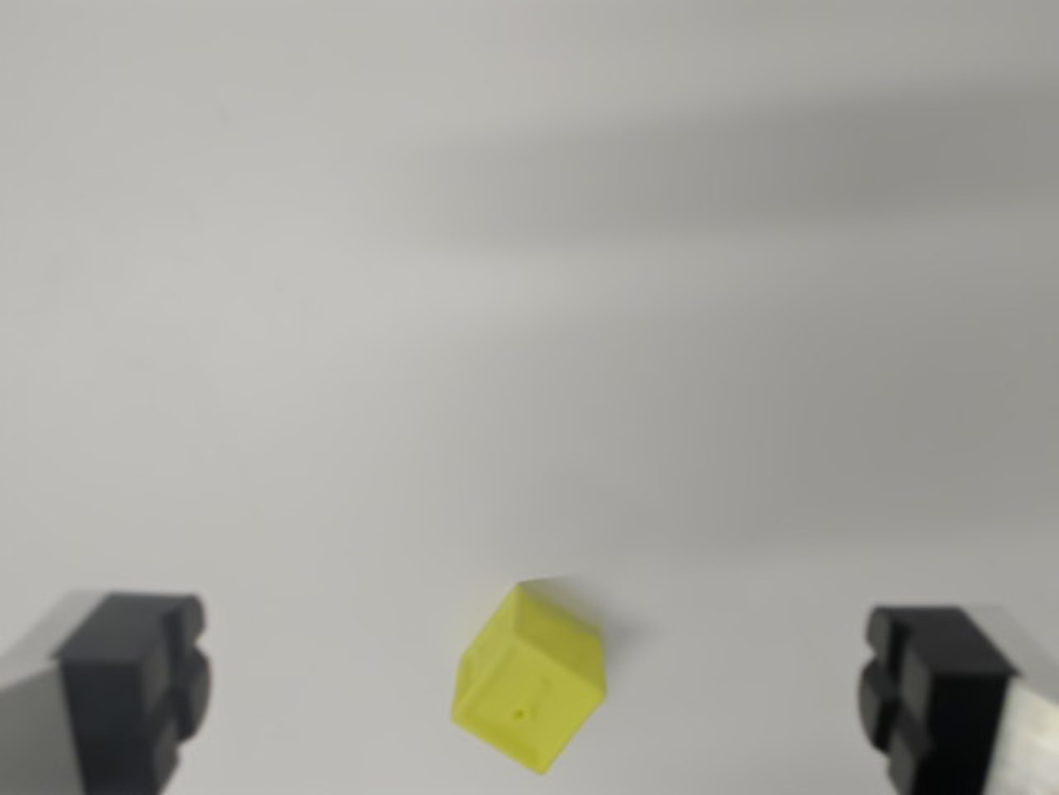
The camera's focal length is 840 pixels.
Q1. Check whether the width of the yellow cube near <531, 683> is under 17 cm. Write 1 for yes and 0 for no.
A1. 1

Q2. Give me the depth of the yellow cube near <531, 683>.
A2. 39.7 cm

